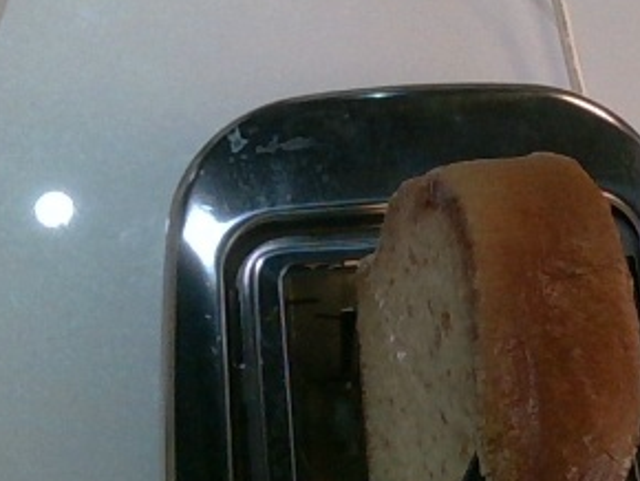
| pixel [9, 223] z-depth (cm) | 45.9 |
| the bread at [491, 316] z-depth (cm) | 8.7 |
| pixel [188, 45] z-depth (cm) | 49.9 |
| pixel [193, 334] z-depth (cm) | 24.0 |
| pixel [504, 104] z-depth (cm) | 26.3 |
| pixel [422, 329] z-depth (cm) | 12.1 |
